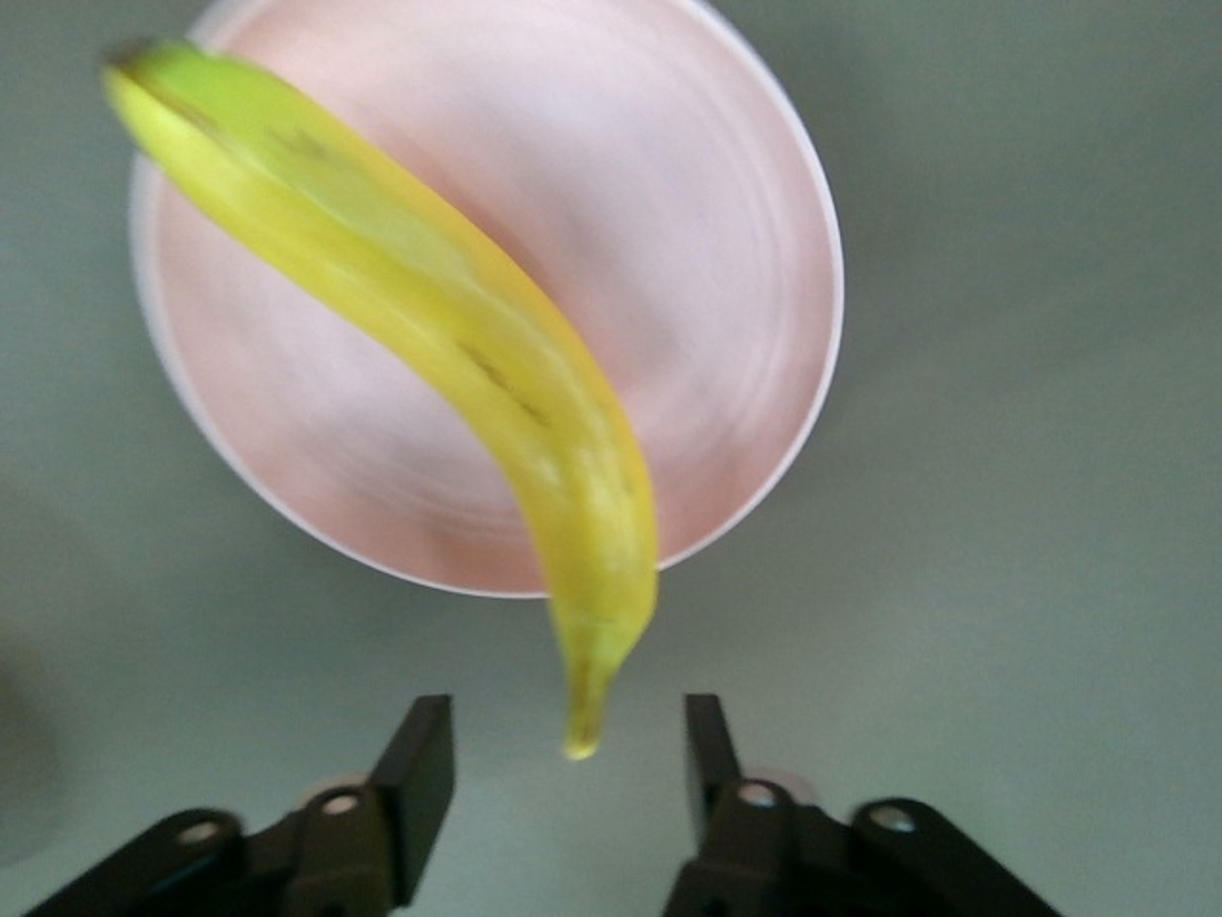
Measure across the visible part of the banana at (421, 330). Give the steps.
Actual span ≈ 18.8 cm
Edges: (229, 58), (638, 638)
Apparent span = √((638 − 229)² + (638 − 58)²) = 710 px
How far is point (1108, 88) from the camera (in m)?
0.199
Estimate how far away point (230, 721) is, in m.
0.342
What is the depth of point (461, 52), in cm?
19.0
